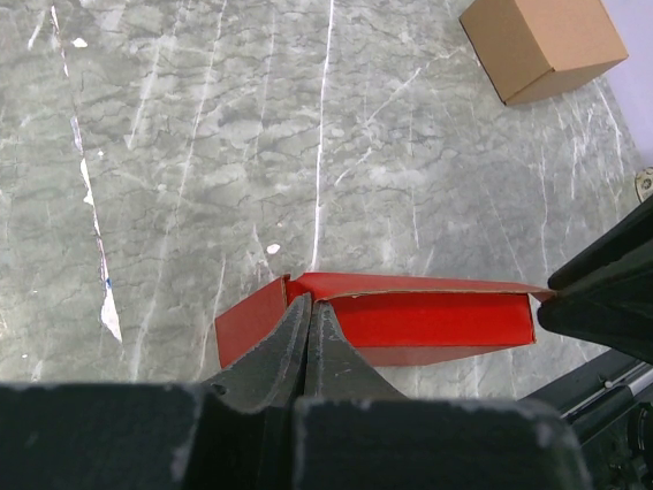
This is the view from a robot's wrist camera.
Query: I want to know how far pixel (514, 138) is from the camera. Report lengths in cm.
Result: about 40.6 centimeters
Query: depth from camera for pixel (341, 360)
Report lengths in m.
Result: about 0.092 meters
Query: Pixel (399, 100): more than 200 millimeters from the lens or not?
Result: yes
